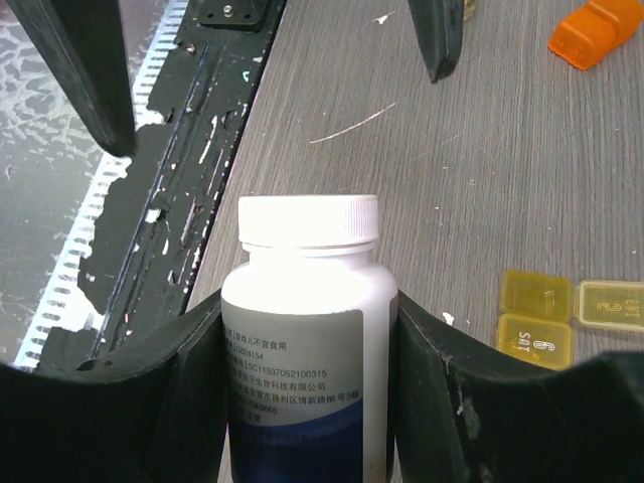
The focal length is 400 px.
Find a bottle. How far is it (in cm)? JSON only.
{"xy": [307, 332], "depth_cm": 9.1}
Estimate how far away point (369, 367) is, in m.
0.098
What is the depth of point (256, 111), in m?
0.355
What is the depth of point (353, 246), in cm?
9.8
